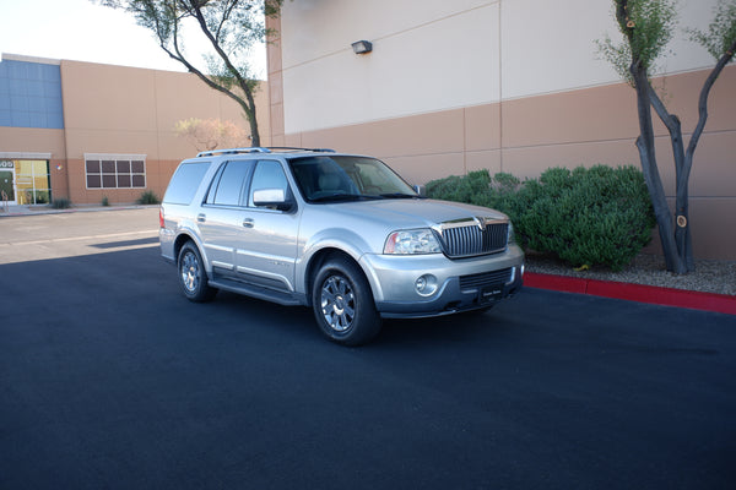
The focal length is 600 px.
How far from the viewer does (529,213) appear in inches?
350

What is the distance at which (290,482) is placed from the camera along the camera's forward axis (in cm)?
325

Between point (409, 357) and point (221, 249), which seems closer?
point (409, 357)

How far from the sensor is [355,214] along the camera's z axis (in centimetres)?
582

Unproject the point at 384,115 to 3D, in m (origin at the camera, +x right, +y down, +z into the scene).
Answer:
(0.41, -3.23, 15.02)

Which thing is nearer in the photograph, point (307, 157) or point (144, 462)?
point (144, 462)

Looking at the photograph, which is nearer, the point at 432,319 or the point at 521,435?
the point at 521,435

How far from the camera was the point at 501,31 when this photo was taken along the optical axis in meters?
12.1

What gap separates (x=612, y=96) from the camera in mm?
10422

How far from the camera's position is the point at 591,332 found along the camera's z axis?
20.4ft

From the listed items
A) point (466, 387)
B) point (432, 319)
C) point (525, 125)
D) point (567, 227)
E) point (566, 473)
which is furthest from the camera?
point (525, 125)

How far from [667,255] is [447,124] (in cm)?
630

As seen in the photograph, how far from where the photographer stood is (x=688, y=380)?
4777mm

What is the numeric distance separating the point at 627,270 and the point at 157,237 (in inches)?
523

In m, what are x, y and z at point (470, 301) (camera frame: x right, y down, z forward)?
(0.95, 0.53, 5.59)

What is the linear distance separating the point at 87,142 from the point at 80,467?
4164cm

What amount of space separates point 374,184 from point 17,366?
159 inches

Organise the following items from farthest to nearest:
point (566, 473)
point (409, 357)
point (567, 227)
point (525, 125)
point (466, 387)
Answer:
point (525, 125) > point (567, 227) > point (409, 357) > point (466, 387) > point (566, 473)

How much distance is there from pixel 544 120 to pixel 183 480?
32.7 ft

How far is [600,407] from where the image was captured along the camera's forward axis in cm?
422

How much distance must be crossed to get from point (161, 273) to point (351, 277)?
6.20 m

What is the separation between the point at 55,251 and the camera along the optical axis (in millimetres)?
14289

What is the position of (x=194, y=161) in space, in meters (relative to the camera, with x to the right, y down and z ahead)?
(-2.42, -1.17, 8.40)
